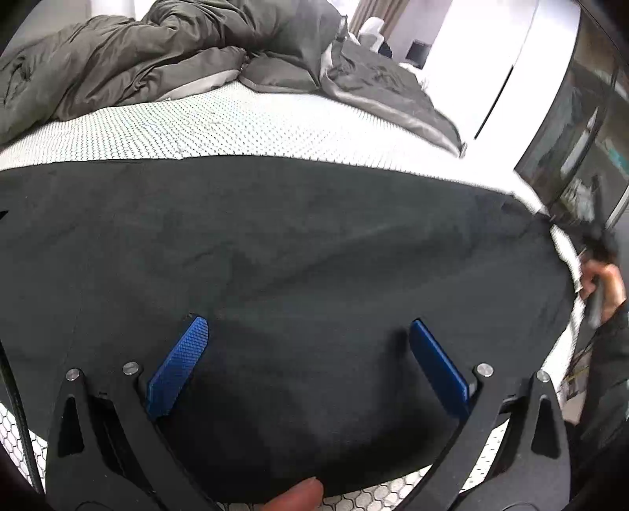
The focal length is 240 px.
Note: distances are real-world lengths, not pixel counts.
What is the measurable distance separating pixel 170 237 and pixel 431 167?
1.677ft

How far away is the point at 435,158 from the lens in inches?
20.24

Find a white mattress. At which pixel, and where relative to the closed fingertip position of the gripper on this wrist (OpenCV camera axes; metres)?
(236, 125), offset (-0.117, -0.235, 0.218)

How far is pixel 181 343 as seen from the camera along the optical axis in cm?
8.6

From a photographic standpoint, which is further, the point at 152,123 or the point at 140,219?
the point at 152,123

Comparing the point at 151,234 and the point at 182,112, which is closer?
the point at 151,234

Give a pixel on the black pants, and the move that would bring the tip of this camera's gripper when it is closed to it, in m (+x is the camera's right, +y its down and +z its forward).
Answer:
[275,254], offset (-0.023, -0.030, 0.039)

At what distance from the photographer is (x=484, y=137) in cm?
172.2

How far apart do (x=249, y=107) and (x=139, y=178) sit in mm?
307

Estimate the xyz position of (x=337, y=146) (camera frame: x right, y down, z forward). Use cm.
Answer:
(4.9, -17.5, 38.7)

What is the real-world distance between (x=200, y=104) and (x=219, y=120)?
0.325 ft

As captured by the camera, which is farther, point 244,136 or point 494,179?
point 494,179

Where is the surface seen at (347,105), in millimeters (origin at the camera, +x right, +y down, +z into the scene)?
(107, -396, 582)

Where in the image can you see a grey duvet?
(157, 51)

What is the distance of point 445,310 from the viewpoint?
152 mm

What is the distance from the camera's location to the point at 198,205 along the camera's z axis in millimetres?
191

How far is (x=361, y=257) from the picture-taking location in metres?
0.182

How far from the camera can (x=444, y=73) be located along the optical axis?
1.501 m

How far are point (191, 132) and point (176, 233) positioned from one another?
226 millimetres

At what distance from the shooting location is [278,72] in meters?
0.490
